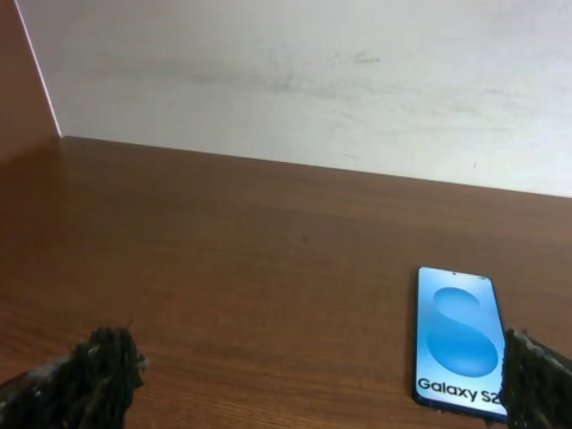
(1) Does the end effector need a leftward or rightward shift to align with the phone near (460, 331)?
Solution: Right
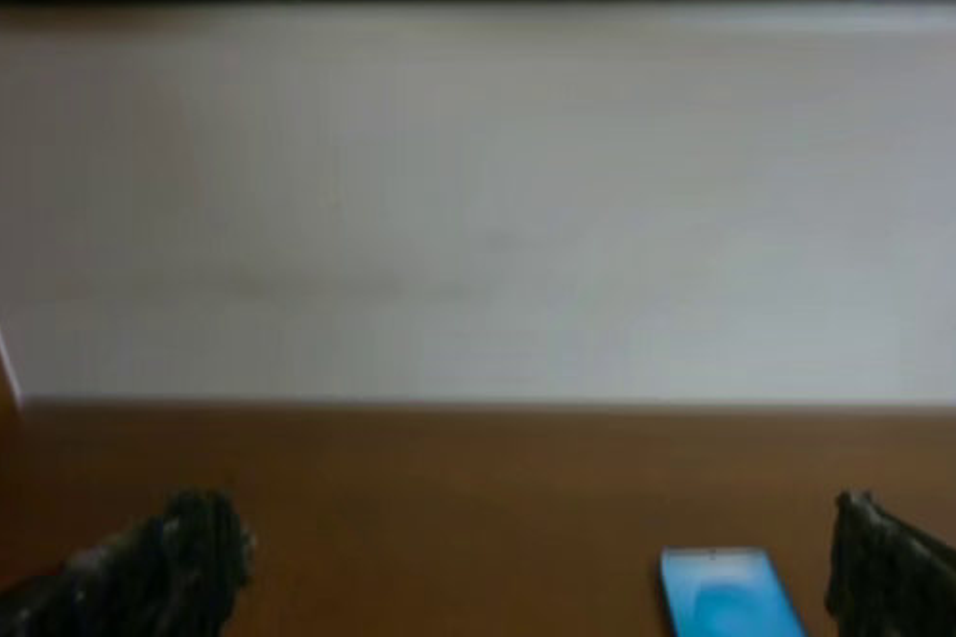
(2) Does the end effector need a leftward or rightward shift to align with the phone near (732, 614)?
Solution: Right
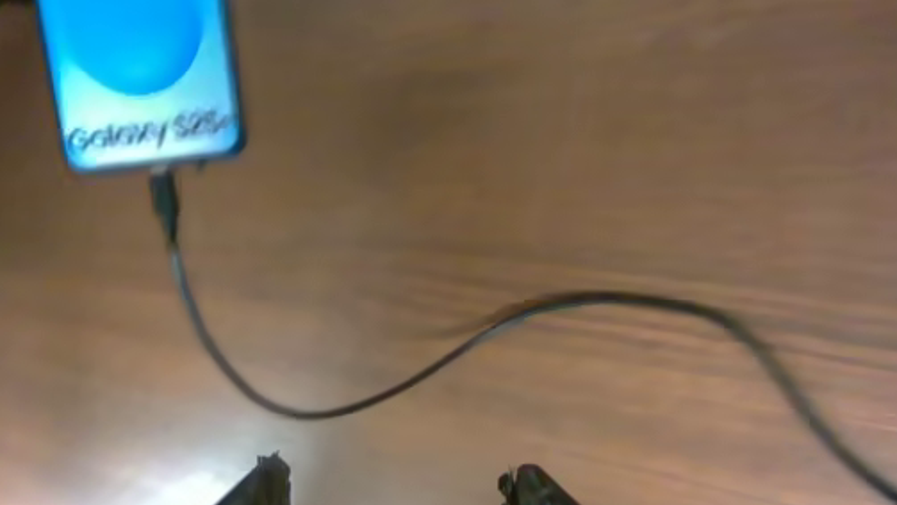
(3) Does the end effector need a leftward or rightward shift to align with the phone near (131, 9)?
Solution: Left
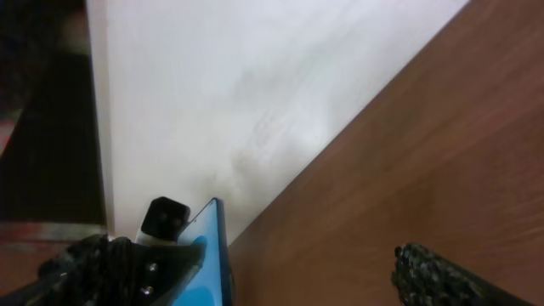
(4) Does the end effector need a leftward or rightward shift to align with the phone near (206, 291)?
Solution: Left
